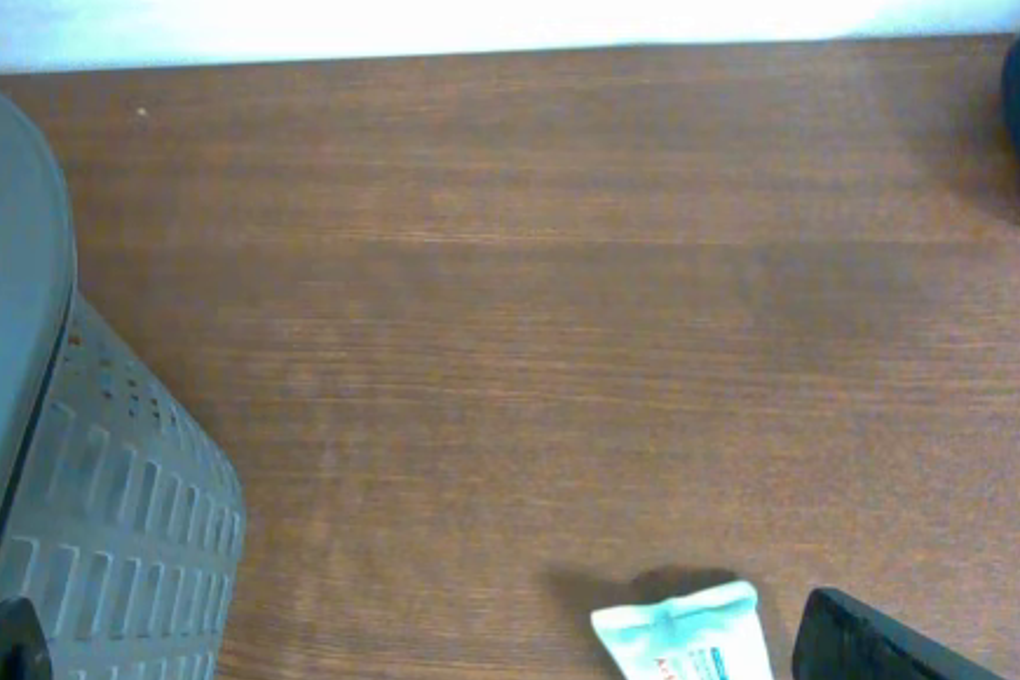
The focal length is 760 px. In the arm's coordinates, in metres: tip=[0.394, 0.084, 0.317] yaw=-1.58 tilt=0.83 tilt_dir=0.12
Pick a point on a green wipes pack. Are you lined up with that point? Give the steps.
Green wipes pack: pixel (683, 643)
Spot straight below the gripper: (512, 653)
Gap right in the picture ≈ 0.083 m
Gap up in the picture ≈ 0.005 m
Picture right, in the arm's axes = (cos(yaw), sin(yaw)) = (cos(-1.58), sin(-1.58)) = (-0.009, -1.000)
Picture up, in the arm's axes = (-sin(yaw), cos(yaw)) = (1.000, -0.009)
Move = gap right * picture right + gap up * picture up = 0.083 * (-0.009, -1.000) + 0.005 * (1.000, -0.009) = (0.004, -0.083) m
New position = tip + move = (0.394, 0.084) + (0.004, -0.083) = (0.398, 0.001) m
Length of the move = sqrt(0.004^2 + (-0.083)^2) = 0.083 m
Lined up (within 0.02 m)? 0.083 >= 0.02, so no
